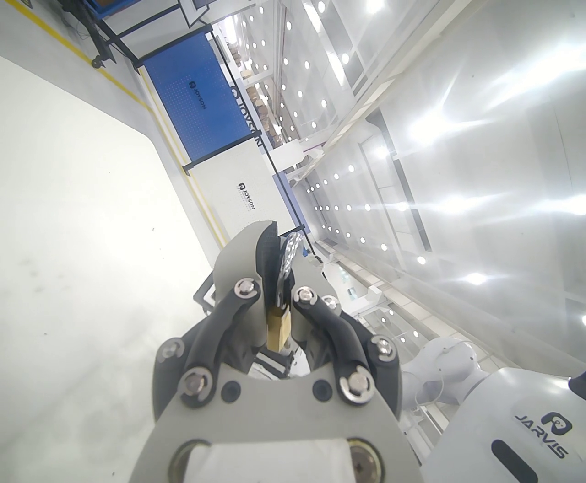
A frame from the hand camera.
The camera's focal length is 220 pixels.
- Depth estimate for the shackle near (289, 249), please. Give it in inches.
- approx. 4.4 in
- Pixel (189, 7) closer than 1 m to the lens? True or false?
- false
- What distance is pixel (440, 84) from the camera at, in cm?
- approx. 332.2 cm
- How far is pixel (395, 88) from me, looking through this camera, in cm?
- approx. 402.0 cm
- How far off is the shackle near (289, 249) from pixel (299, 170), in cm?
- approx. 737.0 cm
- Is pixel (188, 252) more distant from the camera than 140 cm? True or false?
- false
